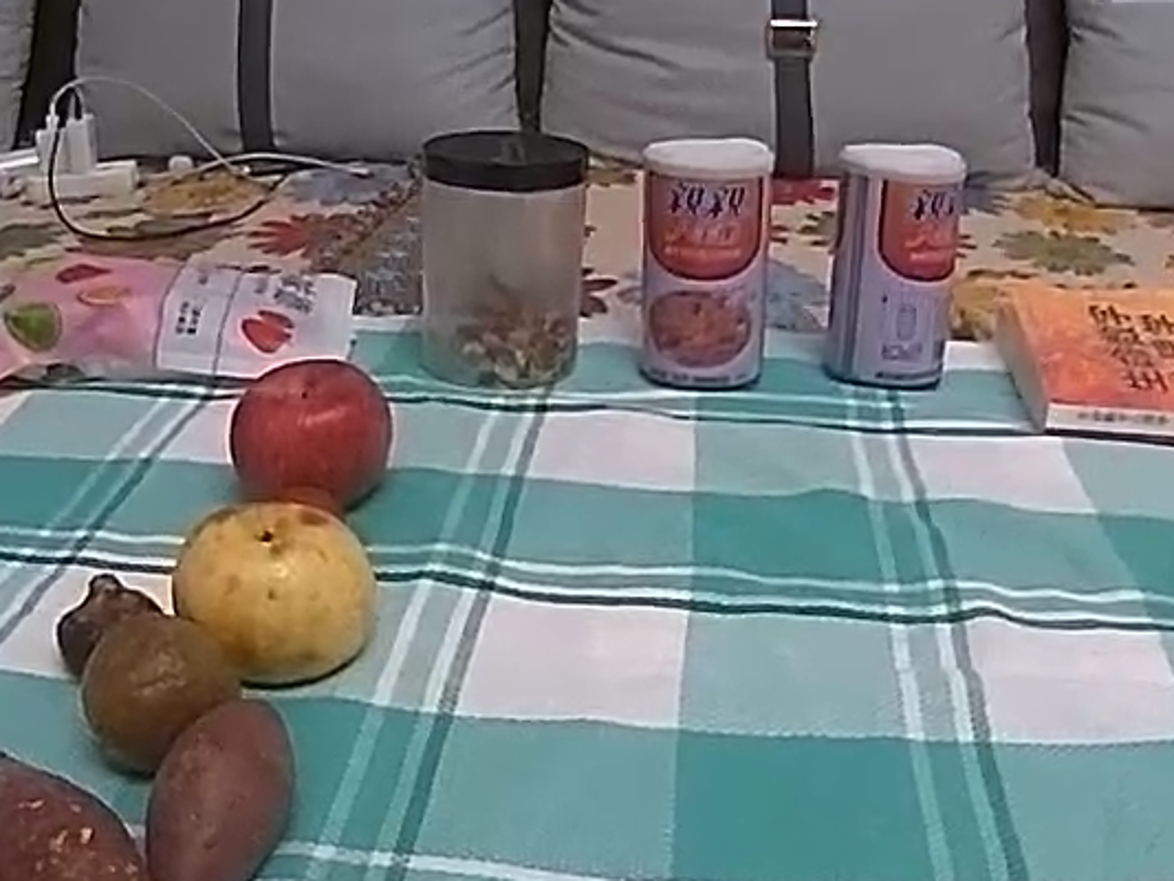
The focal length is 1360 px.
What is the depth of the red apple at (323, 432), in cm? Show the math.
True size ≈ 6.6 cm
Edge pixels: (231, 420), (390, 442)
Size in pixels = √((390 - 231)² + (442 - 420)²) = 161 px
Distance from the camera = focal length · true size / size in pixels = 1360 · 6.6 / 161 = 55.8 cm
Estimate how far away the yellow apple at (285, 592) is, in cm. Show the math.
True size ≈ 6.7 cm
Edge pixels: (172, 592), (373, 592)
Size in pixels = 373 - 172 = 201 px
Distance from the camera = focal length · true size / size in pixels = 1360 · 6.7 / 201 = 45.3 cm
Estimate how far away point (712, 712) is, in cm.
43.8
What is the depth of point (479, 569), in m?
0.520
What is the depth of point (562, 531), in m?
0.550
